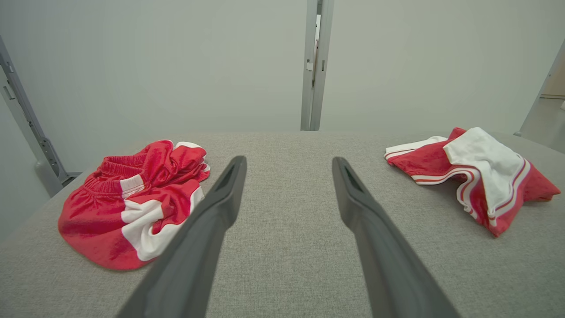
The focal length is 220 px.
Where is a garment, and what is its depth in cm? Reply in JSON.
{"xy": [126, 211], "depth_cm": 22.3}
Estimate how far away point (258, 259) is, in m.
0.23
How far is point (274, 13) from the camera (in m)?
0.66
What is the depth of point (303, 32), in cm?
69.0
